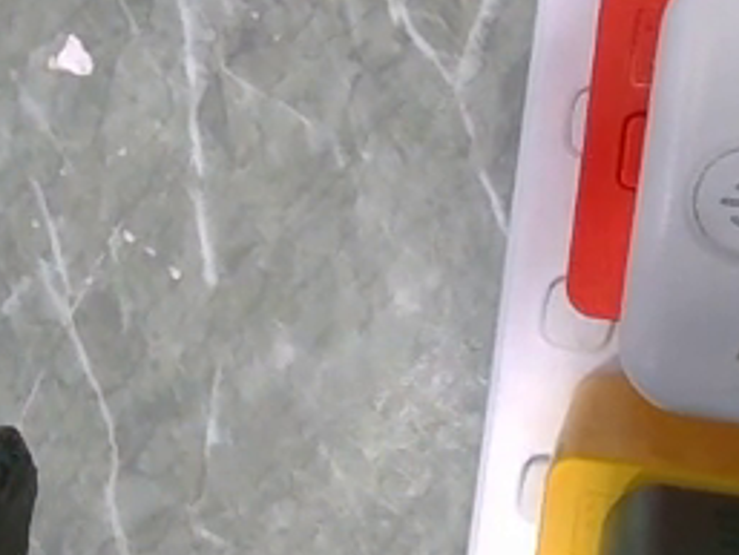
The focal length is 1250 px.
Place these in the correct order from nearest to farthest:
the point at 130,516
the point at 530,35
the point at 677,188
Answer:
the point at 677,188, the point at 530,35, the point at 130,516

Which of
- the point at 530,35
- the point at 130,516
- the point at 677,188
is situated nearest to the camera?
the point at 677,188

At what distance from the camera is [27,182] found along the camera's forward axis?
1.124 ft

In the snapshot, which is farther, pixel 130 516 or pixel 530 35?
pixel 130 516

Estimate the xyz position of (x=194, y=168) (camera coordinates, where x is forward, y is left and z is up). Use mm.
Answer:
(328, 45, 28)

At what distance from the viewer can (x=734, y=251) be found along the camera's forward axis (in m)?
0.145

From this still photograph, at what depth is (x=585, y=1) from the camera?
0.261 metres

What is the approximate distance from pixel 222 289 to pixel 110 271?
0.107ft

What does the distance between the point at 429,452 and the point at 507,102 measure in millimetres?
92

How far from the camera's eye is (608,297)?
0.684 feet

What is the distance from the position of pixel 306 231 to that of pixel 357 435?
55 millimetres

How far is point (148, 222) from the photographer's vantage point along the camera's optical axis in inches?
13.15

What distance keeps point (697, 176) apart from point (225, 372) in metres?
0.206

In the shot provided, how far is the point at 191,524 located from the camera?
1.131 feet

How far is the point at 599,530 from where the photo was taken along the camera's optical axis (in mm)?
211

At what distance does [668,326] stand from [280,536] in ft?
0.681

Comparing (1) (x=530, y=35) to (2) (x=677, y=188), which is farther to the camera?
(1) (x=530, y=35)

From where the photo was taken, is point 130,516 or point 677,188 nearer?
point 677,188

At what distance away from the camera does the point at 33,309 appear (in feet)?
1.142

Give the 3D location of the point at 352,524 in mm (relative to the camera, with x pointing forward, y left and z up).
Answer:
(331, 4, -66)

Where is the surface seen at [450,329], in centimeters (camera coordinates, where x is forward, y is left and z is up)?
(31.5, -2.1, -1.3)

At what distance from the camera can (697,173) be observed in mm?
146
